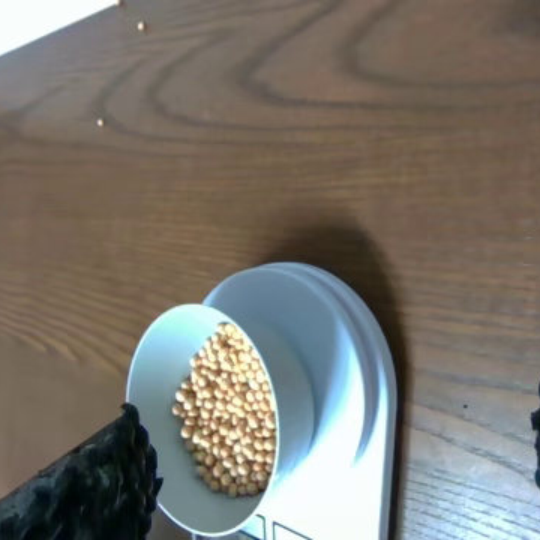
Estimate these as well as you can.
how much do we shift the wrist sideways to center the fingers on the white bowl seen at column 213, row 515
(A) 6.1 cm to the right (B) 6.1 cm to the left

B

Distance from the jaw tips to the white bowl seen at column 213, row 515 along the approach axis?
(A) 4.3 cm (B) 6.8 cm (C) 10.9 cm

C

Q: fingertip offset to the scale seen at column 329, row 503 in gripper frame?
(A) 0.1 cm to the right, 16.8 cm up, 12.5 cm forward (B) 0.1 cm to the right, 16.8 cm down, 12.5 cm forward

B

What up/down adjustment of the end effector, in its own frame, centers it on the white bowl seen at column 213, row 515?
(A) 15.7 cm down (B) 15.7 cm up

A

